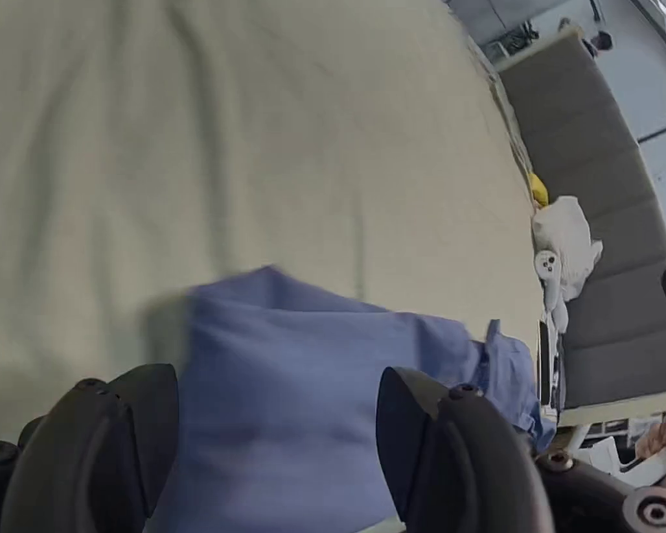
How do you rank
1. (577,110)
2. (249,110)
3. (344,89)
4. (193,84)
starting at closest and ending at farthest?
(193,84), (249,110), (344,89), (577,110)

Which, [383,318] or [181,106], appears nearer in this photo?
[181,106]

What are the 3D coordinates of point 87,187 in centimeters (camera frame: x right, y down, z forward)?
(-10.1, -3.0, 12.5)

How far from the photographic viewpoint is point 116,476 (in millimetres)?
67

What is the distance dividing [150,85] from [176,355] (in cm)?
13.4

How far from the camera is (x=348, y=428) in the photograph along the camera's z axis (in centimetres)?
16.5

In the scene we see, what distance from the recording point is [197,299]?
140 millimetres

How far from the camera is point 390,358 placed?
20.4 cm

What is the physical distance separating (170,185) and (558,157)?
1.123 meters

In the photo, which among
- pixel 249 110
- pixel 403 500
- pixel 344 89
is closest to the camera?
pixel 403 500

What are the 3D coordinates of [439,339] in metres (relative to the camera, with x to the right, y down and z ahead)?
(0.072, 0.050, 0.241)

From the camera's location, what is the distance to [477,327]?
397 mm

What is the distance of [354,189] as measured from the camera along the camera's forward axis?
0.268 metres

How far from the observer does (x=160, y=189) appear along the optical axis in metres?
0.152

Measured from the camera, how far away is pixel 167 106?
0.528ft

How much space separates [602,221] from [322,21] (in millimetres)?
914

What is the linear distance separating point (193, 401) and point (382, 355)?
106mm

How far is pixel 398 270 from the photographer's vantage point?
288 mm

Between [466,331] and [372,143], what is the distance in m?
0.175

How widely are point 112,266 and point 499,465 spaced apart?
14.4cm

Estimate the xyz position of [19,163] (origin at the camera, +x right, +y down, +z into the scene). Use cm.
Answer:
(-12.2, -3.7, 10.4)

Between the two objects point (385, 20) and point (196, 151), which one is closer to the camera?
point (196, 151)

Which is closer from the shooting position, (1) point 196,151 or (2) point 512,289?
(1) point 196,151
